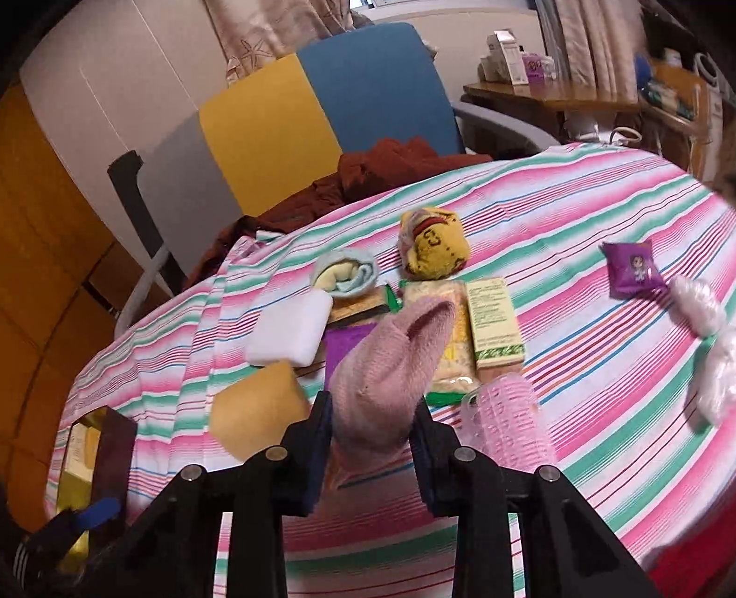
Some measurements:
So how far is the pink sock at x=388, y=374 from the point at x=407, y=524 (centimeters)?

It comes to 10.9 cm.

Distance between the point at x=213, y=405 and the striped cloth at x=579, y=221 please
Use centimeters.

About 37.2 cm apart.

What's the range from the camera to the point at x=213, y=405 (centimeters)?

About 16.5 cm.

